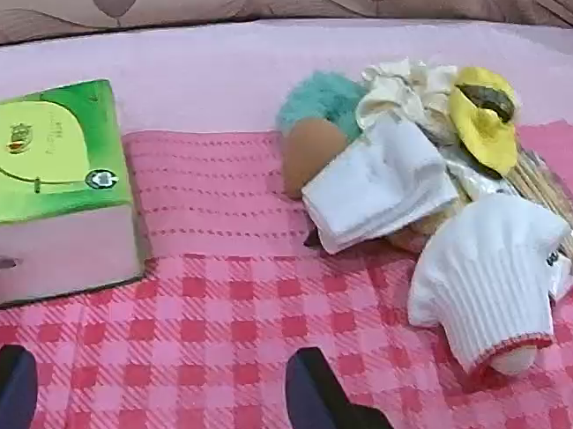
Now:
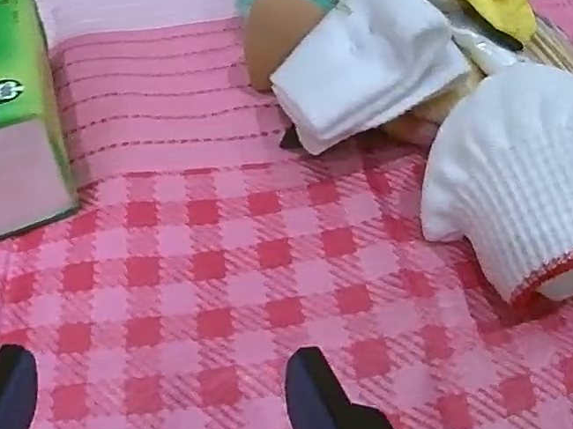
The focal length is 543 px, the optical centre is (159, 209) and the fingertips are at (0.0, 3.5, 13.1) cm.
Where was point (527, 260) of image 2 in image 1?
[483, 341]
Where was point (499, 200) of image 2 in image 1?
[466, 296]
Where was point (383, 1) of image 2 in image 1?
[395, 138]
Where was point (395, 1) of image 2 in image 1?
[404, 139]
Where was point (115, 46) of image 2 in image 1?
[174, 145]
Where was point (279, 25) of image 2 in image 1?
[312, 148]
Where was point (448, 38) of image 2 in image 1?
[442, 171]
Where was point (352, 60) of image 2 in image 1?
[366, 183]
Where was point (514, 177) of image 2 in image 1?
[479, 279]
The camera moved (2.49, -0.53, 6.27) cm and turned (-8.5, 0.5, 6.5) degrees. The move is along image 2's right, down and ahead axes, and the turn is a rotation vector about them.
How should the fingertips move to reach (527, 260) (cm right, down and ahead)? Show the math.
Same point in image 1: (483, 341)
Lens distortion: too large to triangulate
Depth ≈ 14.6 cm
Right of the camera ≈ 11.9 cm
Down from the camera ≈ 1.6 cm
Offset = (right, down, depth) - fingertips = (11.9, 1.6, 14.6) - (0.0, 3.5, 13.1) = (11.9, -1.9, 1.5) cm
Would the fingertips close on that exact spot? no
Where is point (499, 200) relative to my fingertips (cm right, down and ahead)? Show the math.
Same point in image 1: (466, 296)
Lens distortion: too large to triangulate
Depth ≈ 15.9 cm
Right of the camera ≈ 11.6 cm
Down from the camera ≈ -0.3 cm
Offset = (right, down, depth) - fingertips = (11.6, -0.3, 15.9) - (0.0, 3.5, 13.1) = (11.6, -3.8, 2.8) cm
Would the fingertips close on that exact spot? no
